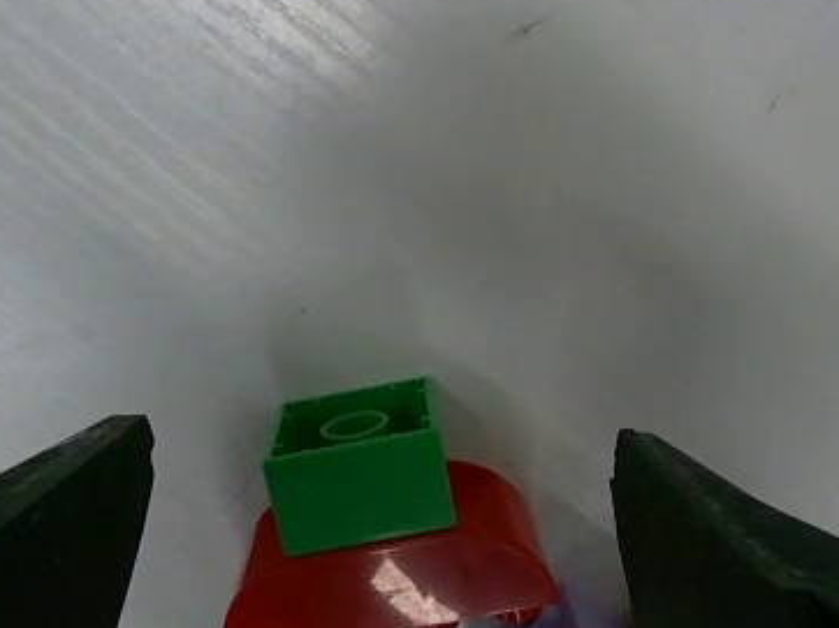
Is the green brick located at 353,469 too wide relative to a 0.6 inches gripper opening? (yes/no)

Yes

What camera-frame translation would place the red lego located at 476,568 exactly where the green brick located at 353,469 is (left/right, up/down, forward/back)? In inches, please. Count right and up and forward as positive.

[-0.9, +0.7, -0.2]

